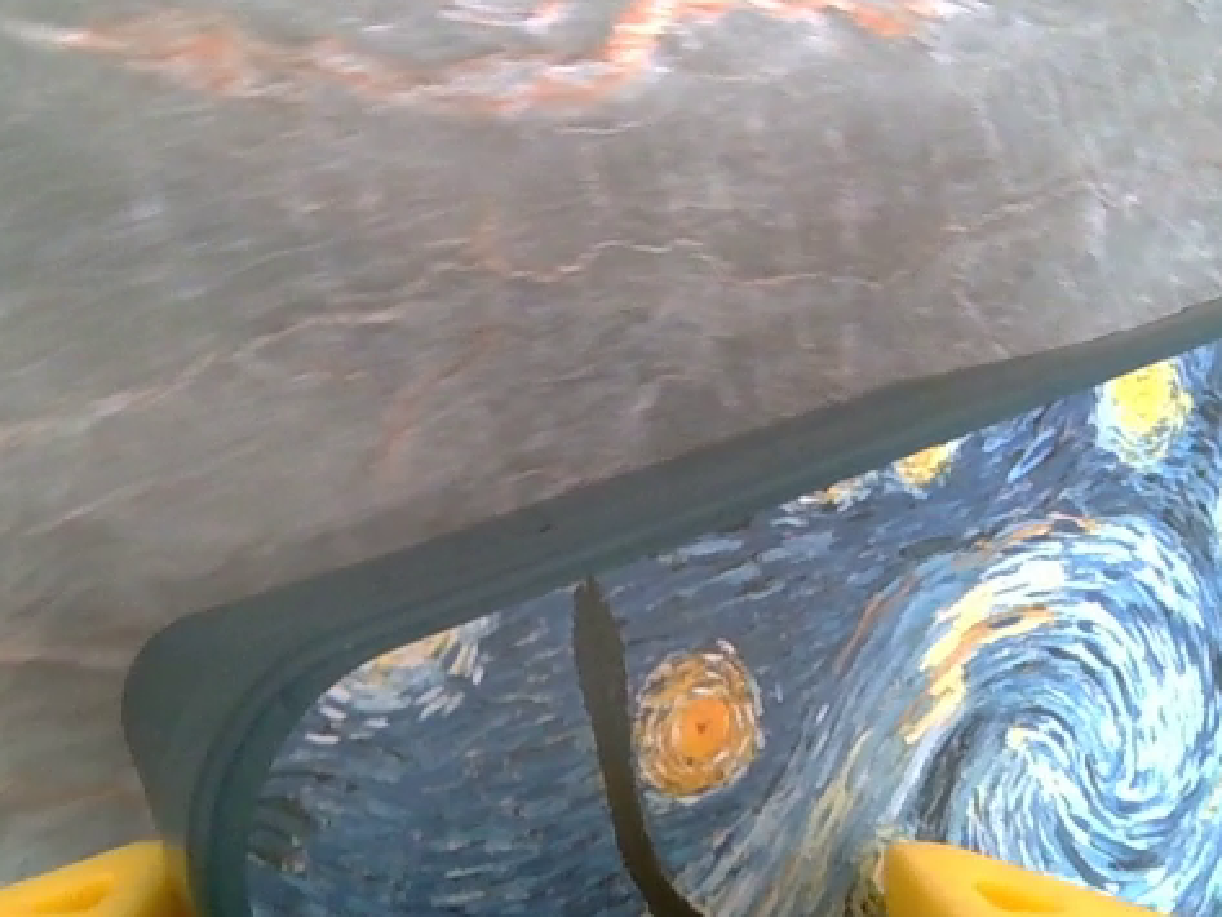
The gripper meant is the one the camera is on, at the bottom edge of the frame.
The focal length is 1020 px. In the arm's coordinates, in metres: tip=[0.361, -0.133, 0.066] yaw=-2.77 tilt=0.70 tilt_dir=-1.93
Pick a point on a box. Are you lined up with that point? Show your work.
Box: pixel (797, 752)
Where the gripper would land if lowered straight down: (537, 897)
Offset right in the image ≈ 0.017 m
Offset up in the image ≈ 0.014 m
Image right, in the arm's axes = (cos(yaw), sin(yaw)) = (cos(-2.77), sin(-2.77)) = (-0.932, -0.363)
Image up, in the arm's axes = (-sin(yaw), cos(yaw)) = (0.363, -0.932)
Move = offset right × image right + offset up × image up = 0.017 × (-0.932, -0.363) + 0.014 × (0.363, -0.932) = (-0.011, -0.019) m
Target = tip + move = (0.361, -0.133) + (-0.011, -0.019) = (0.350, -0.152) m
Length of the move = √((-0.011)² + (-0.019)²) = 0.022 m
Lined up (within 0.02 m)? 0.022 ≥ 0.02, so no
